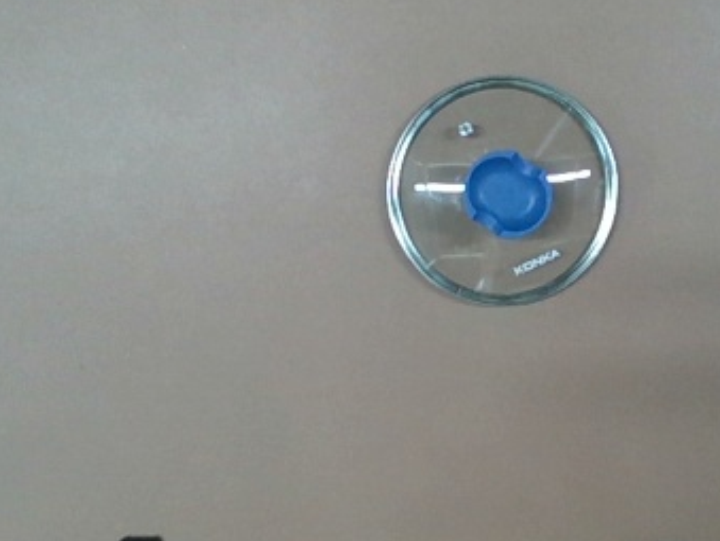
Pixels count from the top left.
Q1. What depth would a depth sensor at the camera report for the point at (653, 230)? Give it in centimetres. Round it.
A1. 61 cm

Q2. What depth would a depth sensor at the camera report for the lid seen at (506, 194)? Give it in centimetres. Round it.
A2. 56 cm

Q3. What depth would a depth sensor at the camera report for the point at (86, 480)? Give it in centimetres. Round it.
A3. 68 cm

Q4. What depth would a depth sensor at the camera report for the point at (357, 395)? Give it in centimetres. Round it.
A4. 65 cm

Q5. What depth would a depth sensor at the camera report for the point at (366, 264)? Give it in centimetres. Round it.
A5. 64 cm

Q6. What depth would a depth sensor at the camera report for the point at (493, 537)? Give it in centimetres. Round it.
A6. 65 cm

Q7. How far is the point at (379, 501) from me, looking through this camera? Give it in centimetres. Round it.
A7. 66 cm

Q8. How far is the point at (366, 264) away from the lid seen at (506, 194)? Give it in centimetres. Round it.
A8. 13 cm

